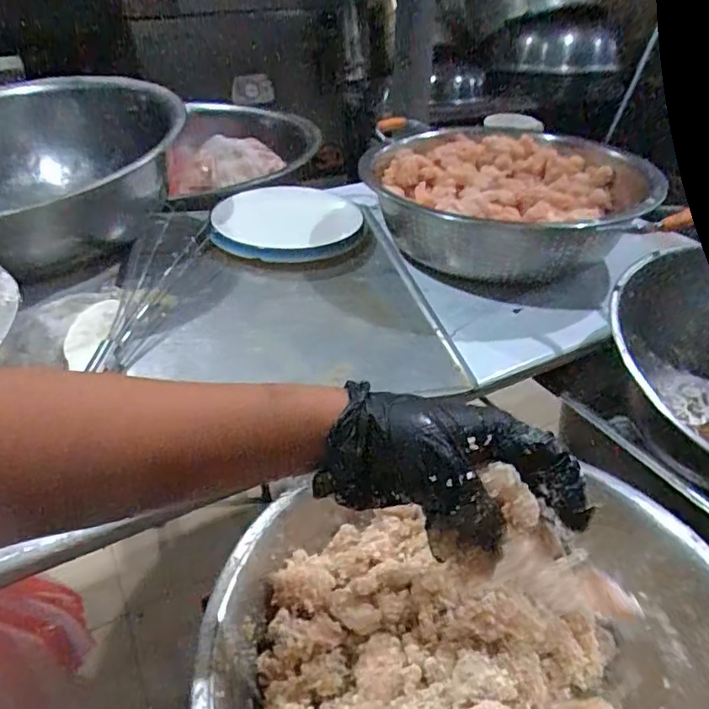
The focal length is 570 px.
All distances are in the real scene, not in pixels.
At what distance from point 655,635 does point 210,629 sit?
12.70 inches

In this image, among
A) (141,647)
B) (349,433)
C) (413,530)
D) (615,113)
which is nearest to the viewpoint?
(349,433)

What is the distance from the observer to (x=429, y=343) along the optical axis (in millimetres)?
572

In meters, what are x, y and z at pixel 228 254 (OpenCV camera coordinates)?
(-0.154, -0.122, 0.696)

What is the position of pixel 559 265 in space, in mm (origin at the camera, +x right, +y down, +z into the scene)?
(224, -97, 620)

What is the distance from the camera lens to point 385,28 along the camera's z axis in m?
1.975

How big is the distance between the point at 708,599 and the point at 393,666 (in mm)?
221

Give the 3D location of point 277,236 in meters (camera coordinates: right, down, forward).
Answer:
(-0.108, -0.166, 0.797)

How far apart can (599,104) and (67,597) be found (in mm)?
2616

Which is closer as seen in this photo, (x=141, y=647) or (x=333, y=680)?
(x=333, y=680)

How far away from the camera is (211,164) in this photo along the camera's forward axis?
104.2 centimetres

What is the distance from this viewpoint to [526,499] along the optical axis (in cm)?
29.1

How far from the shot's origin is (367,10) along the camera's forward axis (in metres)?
1.990

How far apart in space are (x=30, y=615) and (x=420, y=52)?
206.1 cm

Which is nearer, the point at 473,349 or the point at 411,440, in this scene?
the point at 411,440

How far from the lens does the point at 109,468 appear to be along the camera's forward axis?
269 millimetres

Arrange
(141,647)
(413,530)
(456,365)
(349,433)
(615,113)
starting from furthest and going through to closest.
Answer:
(615,113) > (141,647) > (456,365) > (413,530) > (349,433)

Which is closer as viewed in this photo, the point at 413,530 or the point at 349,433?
the point at 349,433

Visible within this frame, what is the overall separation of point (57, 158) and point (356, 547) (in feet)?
2.449

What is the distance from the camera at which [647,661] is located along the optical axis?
419 mm

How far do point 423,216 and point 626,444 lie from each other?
31.1 centimetres

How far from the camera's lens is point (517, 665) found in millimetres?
357

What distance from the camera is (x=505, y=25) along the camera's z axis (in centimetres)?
212.3
